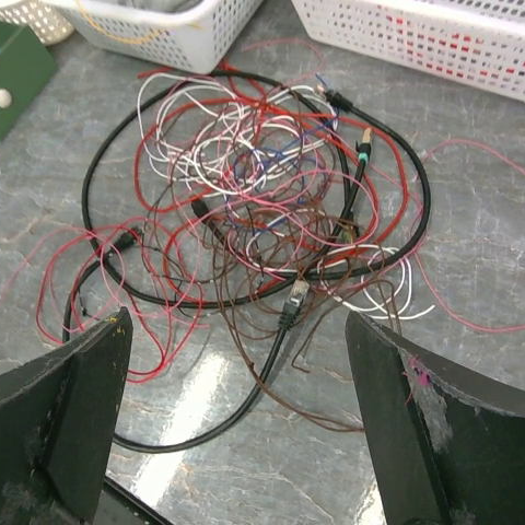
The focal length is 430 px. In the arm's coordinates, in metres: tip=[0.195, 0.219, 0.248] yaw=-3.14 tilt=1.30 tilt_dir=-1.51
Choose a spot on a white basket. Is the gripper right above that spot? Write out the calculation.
White basket: pixel (510, 48)
Spot straight below the gripper: (298, 401)
Error right in the image ≈ 0.197 m
Error up in the image ≈ 0.262 m
Image right, in the arm's axes = (cos(yaw), sin(yaw)) = (cos(-3.14), sin(-3.14)) = (-1.000, -0.002)
Image up, in the arm's axes = (-sin(yaw), cos(yaw)) = (0.002, -1.000)
Move = error right × image right + error up × image up = 0.197 × (-1.000, -0.002) + 0.262 × (0.002, -1.000) = (-0.196, -0.262) m
New position = tip + move = (0.195, 0.219) + (-0.196, -0.262) = (-0.001, -0.043) m
Distance to move = √((-0.196)² + (-0.262)²) = 0.327 m
Lined up (within 0.02 m)? 0.327 ≥ 0.02, so no
